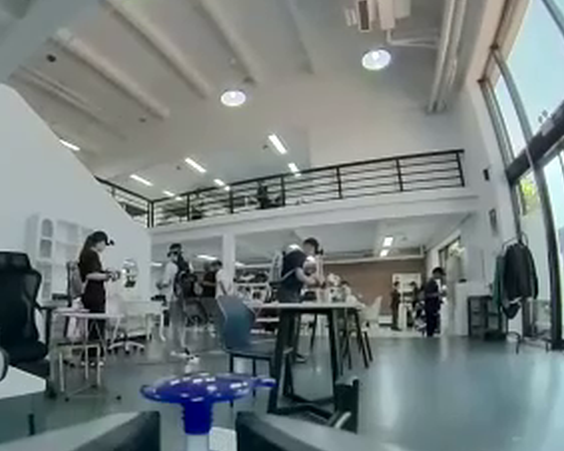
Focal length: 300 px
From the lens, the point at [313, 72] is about 6809 millimeters away.
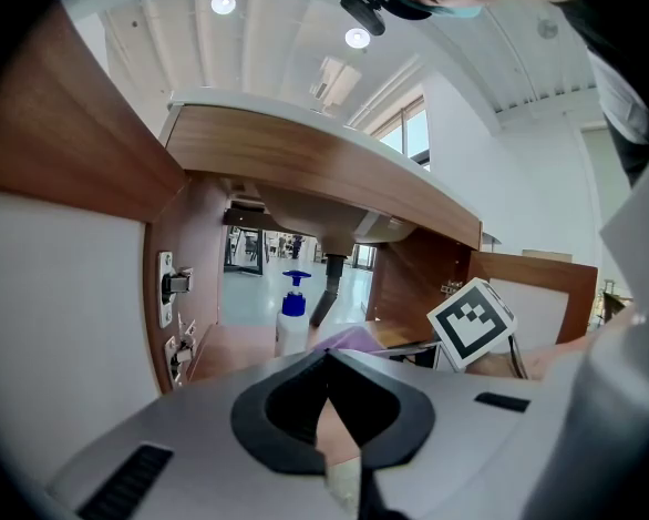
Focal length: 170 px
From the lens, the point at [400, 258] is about 540 millimeters away.
